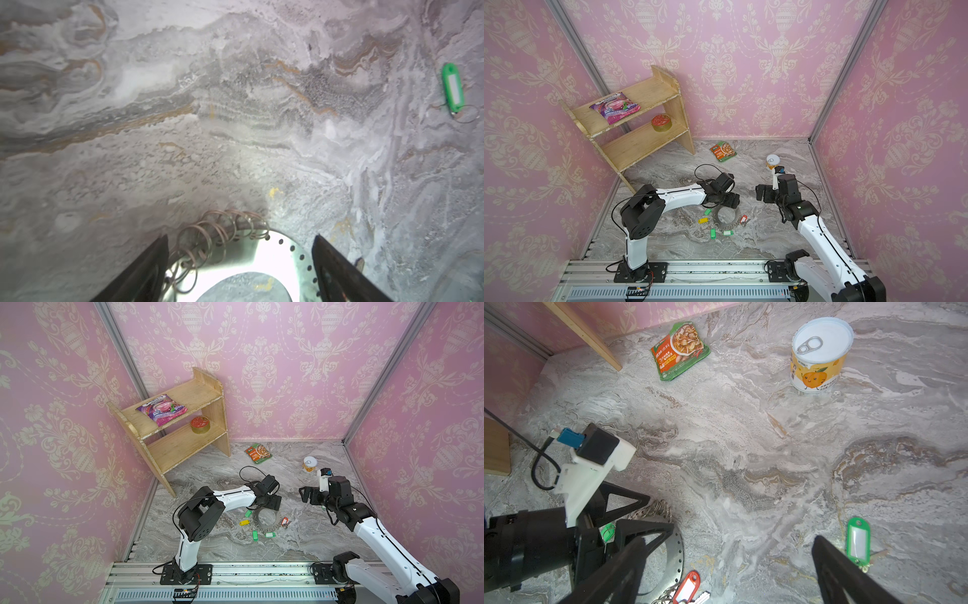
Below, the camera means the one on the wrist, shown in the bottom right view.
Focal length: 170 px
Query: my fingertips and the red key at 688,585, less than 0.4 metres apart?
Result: Yes
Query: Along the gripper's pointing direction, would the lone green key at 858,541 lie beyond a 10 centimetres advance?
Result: No
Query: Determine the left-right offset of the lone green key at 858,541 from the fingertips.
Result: 15.3 centimetres right.
